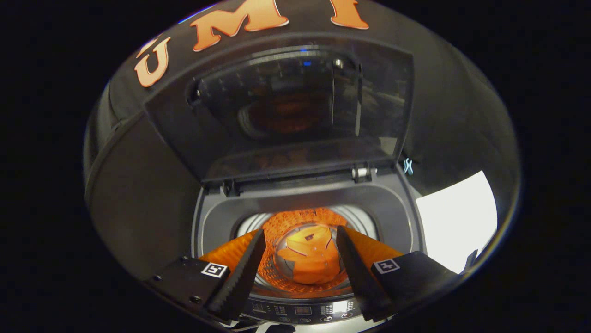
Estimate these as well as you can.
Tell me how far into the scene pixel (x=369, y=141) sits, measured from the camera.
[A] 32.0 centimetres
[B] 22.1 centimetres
B
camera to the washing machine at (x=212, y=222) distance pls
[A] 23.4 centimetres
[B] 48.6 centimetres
A
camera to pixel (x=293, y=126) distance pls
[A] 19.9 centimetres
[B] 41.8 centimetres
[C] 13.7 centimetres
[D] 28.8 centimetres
A
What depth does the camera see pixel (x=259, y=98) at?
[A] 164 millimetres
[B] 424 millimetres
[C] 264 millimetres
A
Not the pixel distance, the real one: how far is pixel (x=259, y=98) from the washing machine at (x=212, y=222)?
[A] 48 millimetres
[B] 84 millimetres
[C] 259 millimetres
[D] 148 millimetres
C
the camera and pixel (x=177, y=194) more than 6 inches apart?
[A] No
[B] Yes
B
